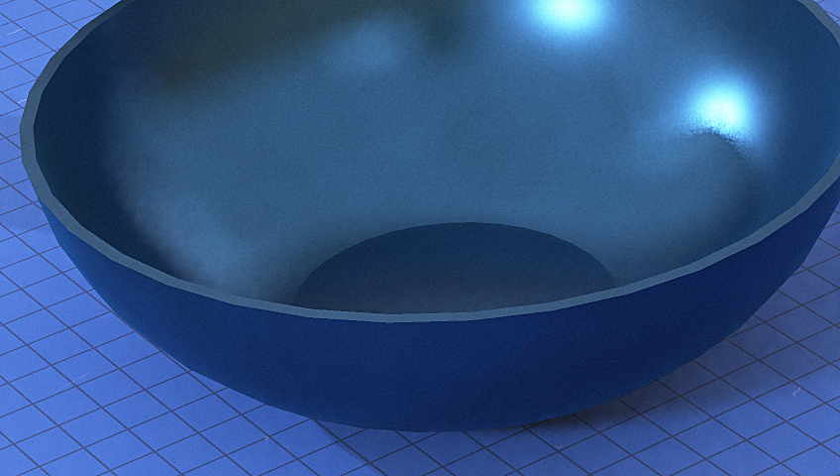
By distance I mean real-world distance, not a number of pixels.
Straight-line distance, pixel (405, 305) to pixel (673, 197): 6.9 cm.
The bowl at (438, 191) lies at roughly 80.4 cm from the camera.
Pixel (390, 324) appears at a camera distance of 65.8 cm.
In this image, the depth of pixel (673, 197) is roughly 78.3 cm.
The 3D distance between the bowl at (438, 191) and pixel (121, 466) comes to 12.2 cm.
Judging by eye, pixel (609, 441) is 72.0 cm from the camera.
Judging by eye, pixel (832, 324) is 75.5 cm from the camera.
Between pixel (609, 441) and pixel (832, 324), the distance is 6.7 cm.
